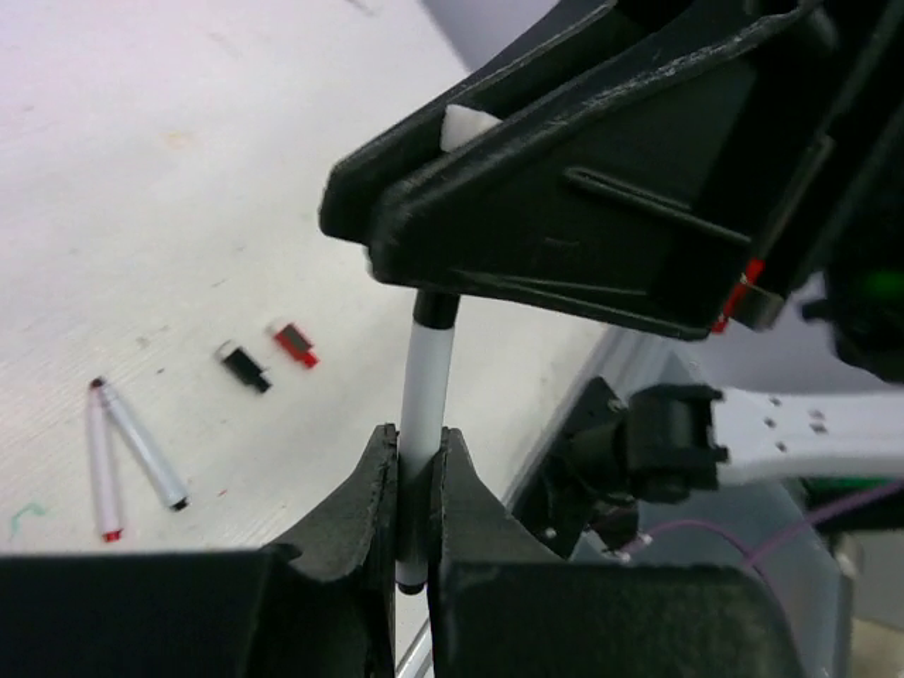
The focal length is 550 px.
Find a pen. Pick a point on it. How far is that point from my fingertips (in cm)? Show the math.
Where the fingertips would meet: at (430, 434), depth: about 14.8 cm
Pen: at (171, 490), depth: about 31.0 cm
Ahead = object depth - fingertip depth = 31.0 - 14.8 = 16.2 cm
Right of the fingertips: about -15.6 cm
Down from the fingertips: about 5.9 cm
Total distance = sqrt(ahead^2 + right^2 + down^2) = sqrt(16.2^2 + (-15.6)^2 + 5.9^2) = 23.3 cm
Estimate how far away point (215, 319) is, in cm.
36.0
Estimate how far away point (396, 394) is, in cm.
43.2
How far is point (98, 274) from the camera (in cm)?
32.4
